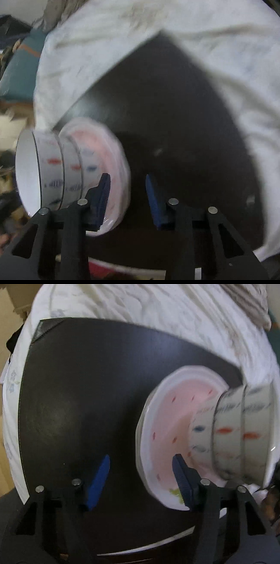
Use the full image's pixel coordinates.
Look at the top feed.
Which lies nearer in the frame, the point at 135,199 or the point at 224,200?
the point at 224,200

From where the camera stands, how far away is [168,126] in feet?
0.562

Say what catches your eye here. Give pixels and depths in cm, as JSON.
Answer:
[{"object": "bare board", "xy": [187, 128], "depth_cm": 15.9}, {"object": "bowls", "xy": [51, 170], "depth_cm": 10.3}, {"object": "plate", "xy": [116, 170], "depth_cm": 16.0}]

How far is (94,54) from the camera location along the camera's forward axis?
0.271m

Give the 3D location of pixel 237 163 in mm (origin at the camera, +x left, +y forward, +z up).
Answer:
(-116, 124, -27)

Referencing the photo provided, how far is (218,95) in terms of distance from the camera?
0.463 feet

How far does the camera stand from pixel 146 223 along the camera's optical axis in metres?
0.173

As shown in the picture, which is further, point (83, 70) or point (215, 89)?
point (83, 70)

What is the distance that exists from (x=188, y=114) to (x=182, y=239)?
0.467ft

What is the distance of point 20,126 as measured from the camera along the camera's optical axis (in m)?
1.774

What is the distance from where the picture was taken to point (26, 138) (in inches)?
4.59

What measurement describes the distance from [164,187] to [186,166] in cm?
4.0

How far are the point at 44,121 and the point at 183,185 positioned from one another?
1.506ft

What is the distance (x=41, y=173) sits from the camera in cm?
9.1

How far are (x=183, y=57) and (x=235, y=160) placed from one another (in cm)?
15.8

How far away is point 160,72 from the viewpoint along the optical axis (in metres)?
0.183

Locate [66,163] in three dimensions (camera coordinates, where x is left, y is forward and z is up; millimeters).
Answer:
(78, 125, -24)

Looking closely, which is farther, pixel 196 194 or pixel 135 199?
pixel 135 199
